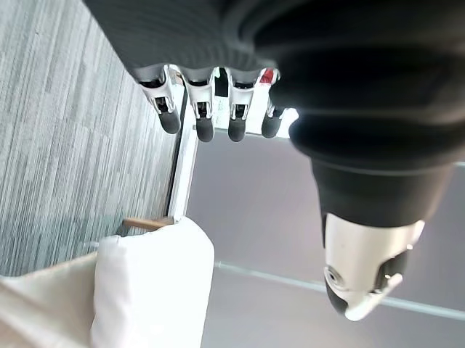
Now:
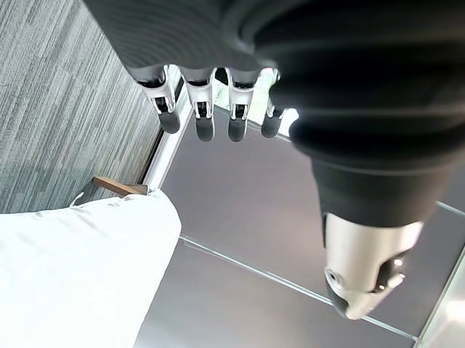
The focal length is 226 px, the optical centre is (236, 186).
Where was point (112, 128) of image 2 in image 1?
[132, 169]
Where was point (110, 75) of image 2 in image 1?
[121, 123]
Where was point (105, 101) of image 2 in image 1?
[121, 147]
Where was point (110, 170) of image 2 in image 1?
[137, 209]
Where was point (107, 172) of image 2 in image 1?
[135, 212]
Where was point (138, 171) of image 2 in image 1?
[161, 205]
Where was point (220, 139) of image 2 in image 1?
[230, 158]
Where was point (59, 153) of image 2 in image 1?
[90, 201]
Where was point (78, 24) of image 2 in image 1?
[86, 84]
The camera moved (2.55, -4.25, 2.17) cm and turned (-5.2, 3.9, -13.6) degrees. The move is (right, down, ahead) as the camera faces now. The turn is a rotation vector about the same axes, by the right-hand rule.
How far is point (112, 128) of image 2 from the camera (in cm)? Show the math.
Match in image 1: (132, 169)
Lens distortion: small
Corrected for the turn = (132, 169) rotated by (5.2, -3.9, 13.6) degrees = (121, 120)
Shift in x = 121 − 112 = 9 px, too small to triangulate
Estimated depth ≈ 112.1 cm
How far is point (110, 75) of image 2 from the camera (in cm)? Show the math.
Match in image 1: (121, 123)
Lens distortion: small
Corrected for the turn = (121, 123) rotated by (5.2, -3.9, 13.6) degrees = (119, 68)
Shift in x = 119 − 110 = 9 px, too small to triangulate
Estimated depth ≈ 95.7 cm
